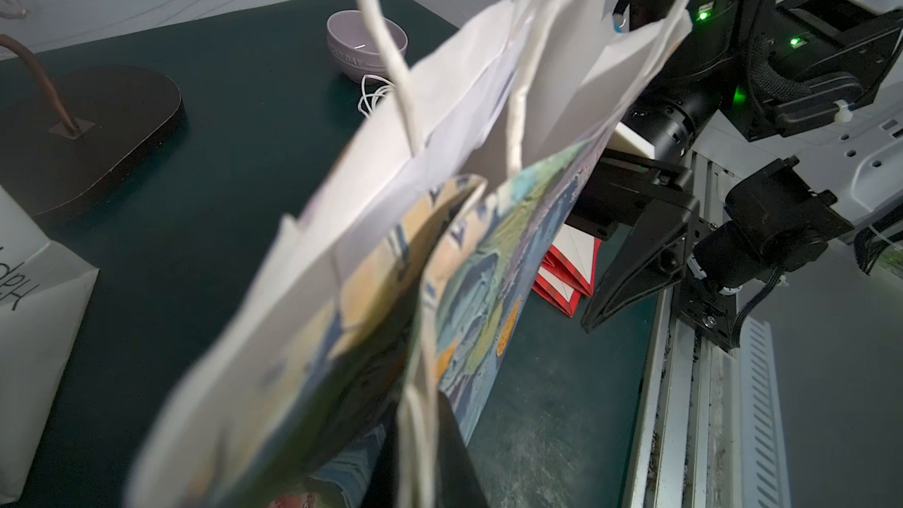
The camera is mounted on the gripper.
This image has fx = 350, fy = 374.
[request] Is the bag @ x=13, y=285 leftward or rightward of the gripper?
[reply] Left.
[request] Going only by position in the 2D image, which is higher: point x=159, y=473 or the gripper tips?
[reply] The gripper tips.
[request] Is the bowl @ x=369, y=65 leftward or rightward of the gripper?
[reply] Left.
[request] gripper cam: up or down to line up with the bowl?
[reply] Up.
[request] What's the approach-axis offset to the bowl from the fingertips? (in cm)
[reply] 43.8 cm.
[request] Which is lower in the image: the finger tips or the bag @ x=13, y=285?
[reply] The finger tips.
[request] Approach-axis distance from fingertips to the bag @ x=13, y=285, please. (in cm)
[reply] 10.8 cm.
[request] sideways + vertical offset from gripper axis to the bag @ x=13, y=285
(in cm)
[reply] Left 24.9 cm, down 4.4 cm.
